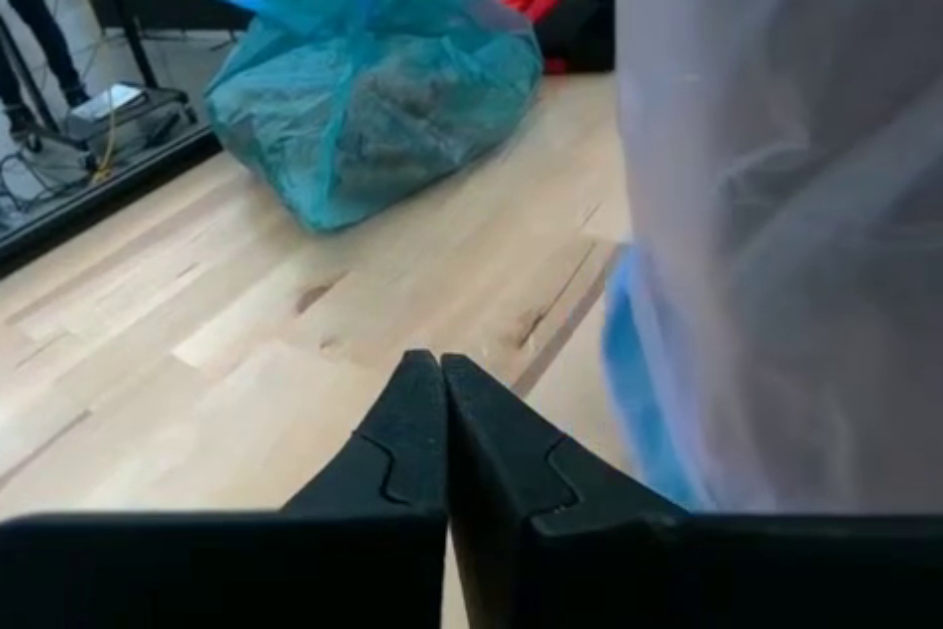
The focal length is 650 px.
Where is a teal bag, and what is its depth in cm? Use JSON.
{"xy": [371, 90], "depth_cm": 39.5}
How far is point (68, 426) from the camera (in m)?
0.30
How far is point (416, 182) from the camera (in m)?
0.42
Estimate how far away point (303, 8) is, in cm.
49.5
